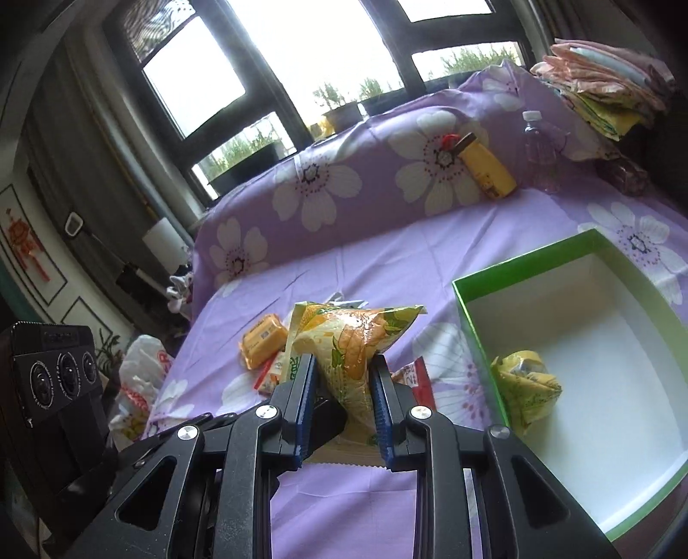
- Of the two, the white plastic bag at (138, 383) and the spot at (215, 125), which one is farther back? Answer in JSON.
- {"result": "spot at (215, 125)"}
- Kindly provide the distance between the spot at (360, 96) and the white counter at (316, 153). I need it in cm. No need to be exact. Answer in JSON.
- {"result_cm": null}
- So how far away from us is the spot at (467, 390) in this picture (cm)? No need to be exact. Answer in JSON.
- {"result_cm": 23}
